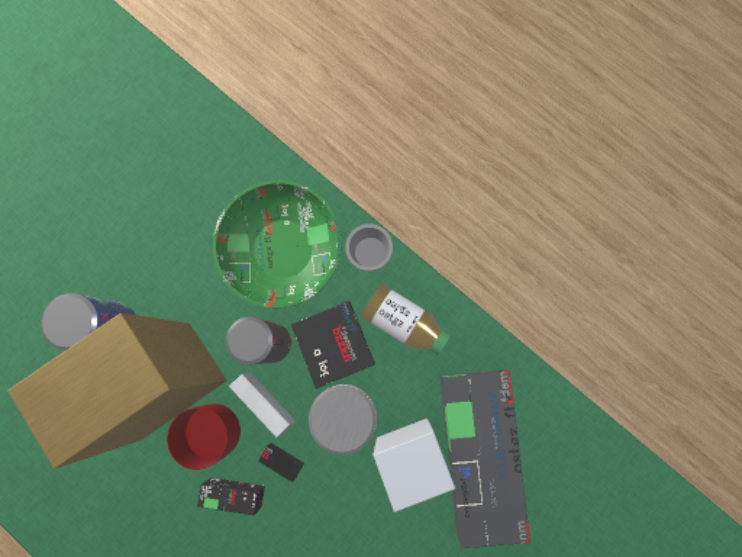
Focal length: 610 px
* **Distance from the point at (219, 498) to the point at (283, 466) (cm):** 8.4
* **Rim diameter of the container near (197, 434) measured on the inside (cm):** 7.1
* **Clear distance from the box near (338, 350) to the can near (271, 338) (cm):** 0.8
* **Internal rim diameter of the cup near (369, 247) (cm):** 5.1
